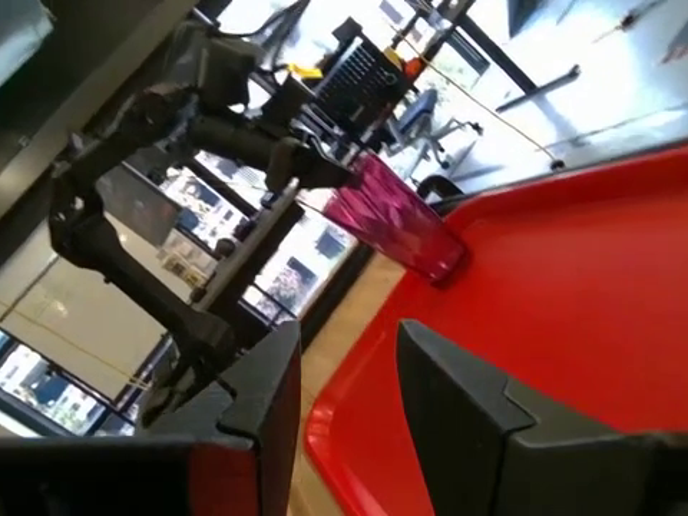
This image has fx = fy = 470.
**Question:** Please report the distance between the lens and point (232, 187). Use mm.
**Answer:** 1578 millimeters from the camera.

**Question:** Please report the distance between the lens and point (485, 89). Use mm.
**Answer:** 3837 millimeters from the camera.

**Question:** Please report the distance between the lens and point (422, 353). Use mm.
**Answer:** 89 millimeters from the camera.

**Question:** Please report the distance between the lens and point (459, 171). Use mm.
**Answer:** 3444 millimeters from the camera.

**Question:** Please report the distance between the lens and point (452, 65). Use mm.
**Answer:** 3744 millimeters from the camera.

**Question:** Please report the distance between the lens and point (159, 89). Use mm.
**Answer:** 514 millimeters from the camera.

